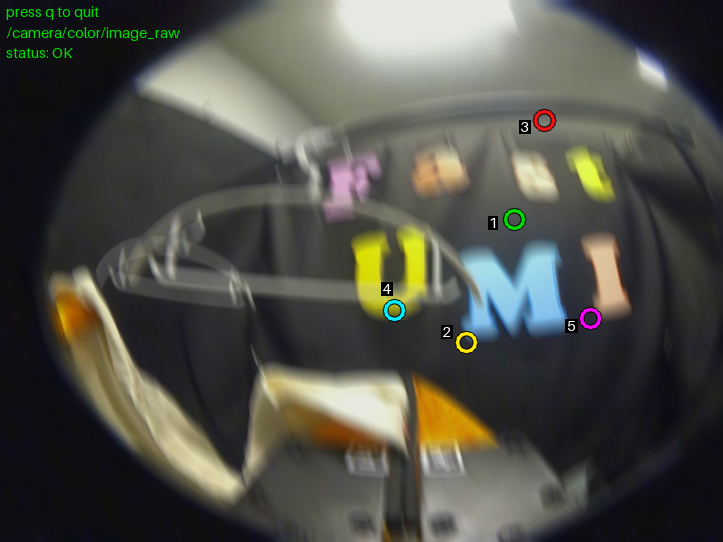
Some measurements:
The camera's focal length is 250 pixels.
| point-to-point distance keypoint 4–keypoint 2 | 25.4 centimeters. |
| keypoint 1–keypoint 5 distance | 47.4 centimeters. |
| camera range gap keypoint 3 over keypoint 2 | 74.4 centimeters. |
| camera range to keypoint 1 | 68.8 centimeters. |
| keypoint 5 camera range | 48.7 centimeters. |
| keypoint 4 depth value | 74.8 centimeters. |
